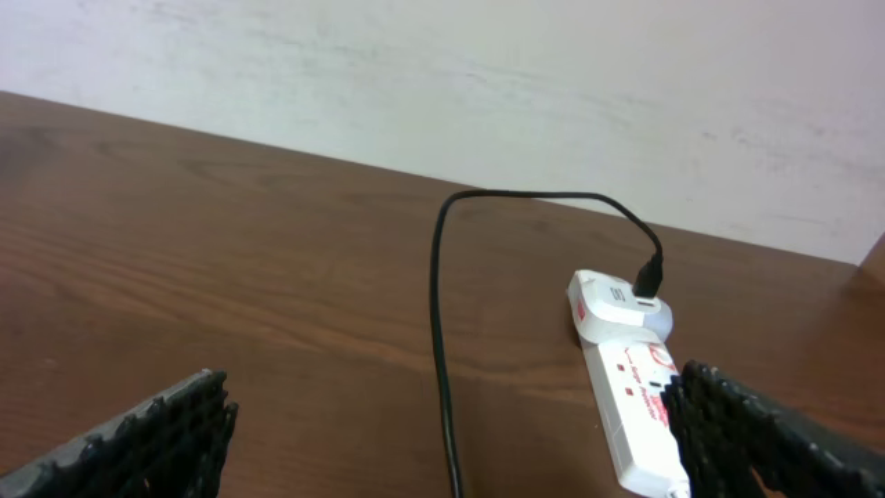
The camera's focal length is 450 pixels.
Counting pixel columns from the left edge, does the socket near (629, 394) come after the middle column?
yes

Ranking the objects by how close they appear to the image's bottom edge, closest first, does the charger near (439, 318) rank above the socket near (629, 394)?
no

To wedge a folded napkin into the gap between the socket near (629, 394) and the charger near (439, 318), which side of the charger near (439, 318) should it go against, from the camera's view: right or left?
right

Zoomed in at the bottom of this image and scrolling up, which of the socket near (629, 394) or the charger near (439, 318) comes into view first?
the socket

